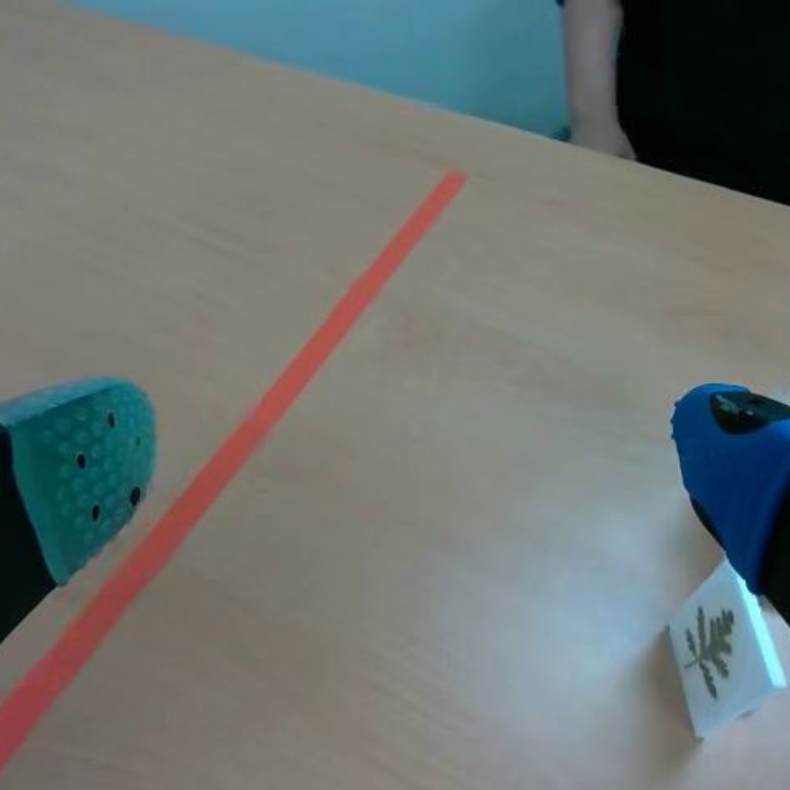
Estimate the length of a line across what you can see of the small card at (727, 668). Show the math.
Physical size ≈ 5.6 cm
Edges: (699, 589), (743, 713)
Size in the image = √((743 - 699)² + (713 - 589)²) = 132 px
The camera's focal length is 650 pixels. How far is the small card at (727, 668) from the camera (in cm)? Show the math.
Depth = focal length × physical size / size in the image = 650 × 5.6 / 132 = 27.6 cm
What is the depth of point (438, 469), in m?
0.41
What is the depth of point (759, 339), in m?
0.49
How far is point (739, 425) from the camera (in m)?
0.10
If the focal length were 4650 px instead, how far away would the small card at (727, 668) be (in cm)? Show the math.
Depth = focal length × physical size / size in the image = 4650 × 5.6 / 132 = 197.3 cm
